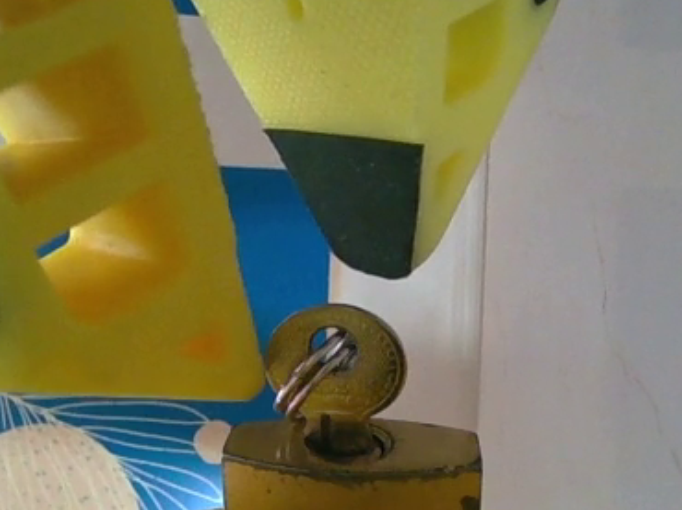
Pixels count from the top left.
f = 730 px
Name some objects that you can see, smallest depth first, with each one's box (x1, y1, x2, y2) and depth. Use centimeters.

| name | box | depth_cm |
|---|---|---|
| metal key ring | [275, 330, 358, 418] | 8.1 |
| brass key | [265, 306, 406, 460] | 8.2 |

